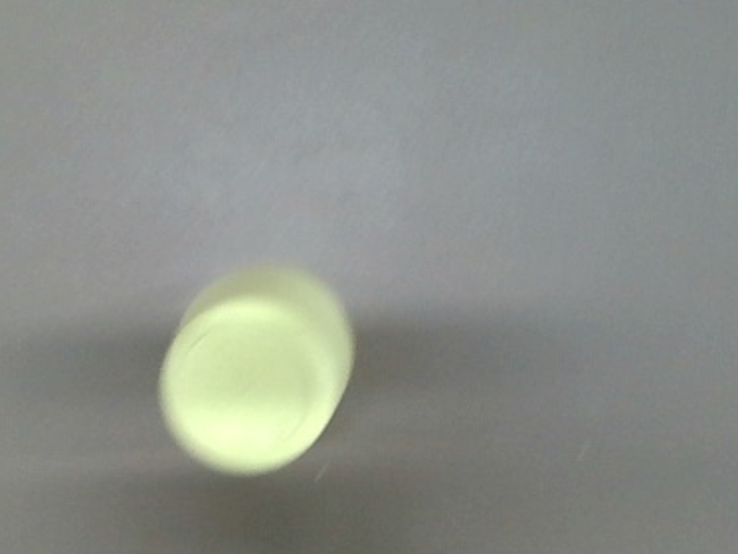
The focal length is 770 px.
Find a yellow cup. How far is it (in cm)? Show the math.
Position in the image: (258, 365)
Endpoints: (177, 334), (336, 404)
Apparent size = sqrt((336 - 177)**2 + (404 - 334)**2) = 174 px
Actual size ~ 5.6 cm
Depth = focal length * actual size / apparent size = 770 * 5.6 / 174 = 24.8 cm
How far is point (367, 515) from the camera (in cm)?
33.3
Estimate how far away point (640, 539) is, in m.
0.325
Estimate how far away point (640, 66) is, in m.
0.309
